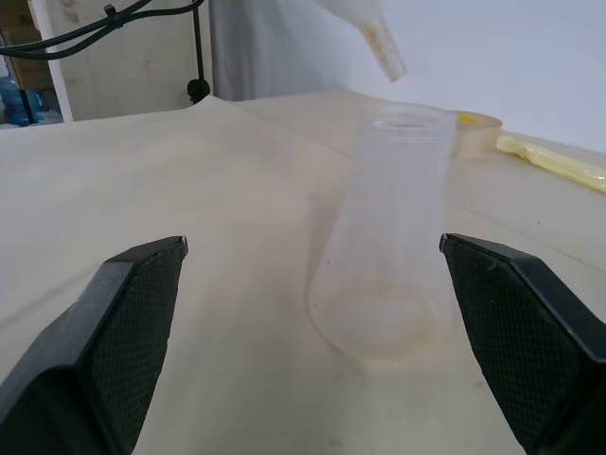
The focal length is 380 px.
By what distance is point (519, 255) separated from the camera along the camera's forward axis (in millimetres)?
76

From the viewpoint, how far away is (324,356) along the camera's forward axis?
0.694 feet

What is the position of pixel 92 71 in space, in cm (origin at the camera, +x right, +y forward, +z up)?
(-52.2, 95.3, 39.2)

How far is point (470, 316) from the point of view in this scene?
8.7cm

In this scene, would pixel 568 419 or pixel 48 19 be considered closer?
pixel 568 419

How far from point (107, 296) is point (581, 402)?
0.257 ft

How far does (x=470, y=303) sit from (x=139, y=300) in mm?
72

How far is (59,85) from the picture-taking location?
92.7cm

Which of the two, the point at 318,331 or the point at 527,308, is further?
the point at 318,331

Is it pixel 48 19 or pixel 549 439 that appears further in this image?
pixel 48 19

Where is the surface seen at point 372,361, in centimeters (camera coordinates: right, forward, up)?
(4.2, 20.9, -7.6)

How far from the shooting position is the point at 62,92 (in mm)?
935

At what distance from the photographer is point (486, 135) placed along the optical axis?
0.532m

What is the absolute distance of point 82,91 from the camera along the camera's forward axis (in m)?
0.958

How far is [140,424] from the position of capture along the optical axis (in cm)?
7.0

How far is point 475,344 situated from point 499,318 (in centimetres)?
1.2

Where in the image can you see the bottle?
(388,266)
